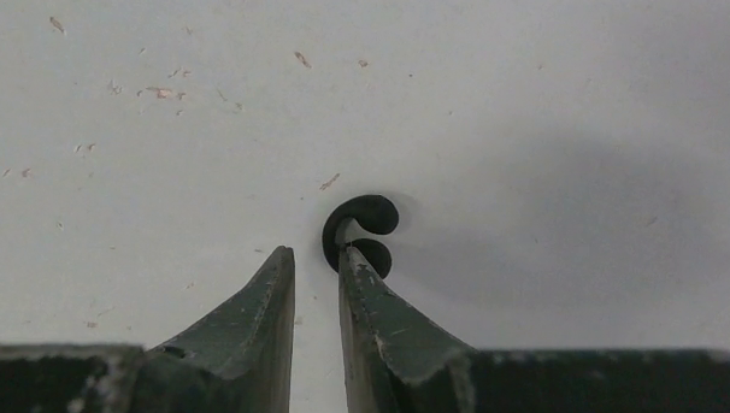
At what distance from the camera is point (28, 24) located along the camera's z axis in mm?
118

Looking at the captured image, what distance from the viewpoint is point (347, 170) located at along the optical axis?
6.23 inches

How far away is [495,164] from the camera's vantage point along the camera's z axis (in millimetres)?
174

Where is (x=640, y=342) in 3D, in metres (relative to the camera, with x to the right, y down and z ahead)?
(0.115, 0.057, 0.230)

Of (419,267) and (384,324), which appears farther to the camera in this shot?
(419,267)

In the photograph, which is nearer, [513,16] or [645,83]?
[513,16]

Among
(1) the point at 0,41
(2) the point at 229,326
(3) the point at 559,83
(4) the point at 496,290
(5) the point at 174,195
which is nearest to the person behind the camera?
(2) the point at 229,326

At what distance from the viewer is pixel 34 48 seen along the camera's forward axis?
0.393ft

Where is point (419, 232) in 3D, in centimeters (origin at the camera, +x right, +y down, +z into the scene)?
(1.8, 0.9, 17.5)

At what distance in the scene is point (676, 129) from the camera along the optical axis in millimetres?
192

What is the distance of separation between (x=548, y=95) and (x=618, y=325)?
108 mm

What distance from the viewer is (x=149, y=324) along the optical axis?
157mm

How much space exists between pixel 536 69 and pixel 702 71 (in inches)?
2.57

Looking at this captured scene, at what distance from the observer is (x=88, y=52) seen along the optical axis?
12.4 cm

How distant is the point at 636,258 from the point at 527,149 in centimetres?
7.3

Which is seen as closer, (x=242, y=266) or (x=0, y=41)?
(x=0, y=41)

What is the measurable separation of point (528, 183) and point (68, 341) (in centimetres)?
15.6

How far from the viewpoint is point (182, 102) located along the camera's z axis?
0.14m

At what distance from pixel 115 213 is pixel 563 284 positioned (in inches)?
6.31

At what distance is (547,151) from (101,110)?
0.454ft

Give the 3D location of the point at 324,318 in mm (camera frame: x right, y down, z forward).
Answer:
(-14, 38, 176)

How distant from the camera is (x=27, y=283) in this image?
140mm

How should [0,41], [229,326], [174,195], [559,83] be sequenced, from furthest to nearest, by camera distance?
[559,83] → [174,195] → [0,41] → [229,326]
